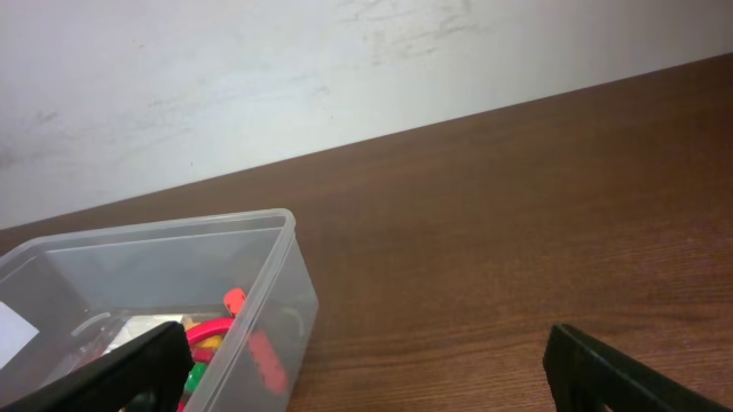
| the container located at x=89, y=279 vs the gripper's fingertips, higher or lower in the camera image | higher |
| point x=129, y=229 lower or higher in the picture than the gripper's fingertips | higher |
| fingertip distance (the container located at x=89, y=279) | 41.5 cm |
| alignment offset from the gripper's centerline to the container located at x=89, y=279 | 29.1 cm to the left; 16.3 cm down |
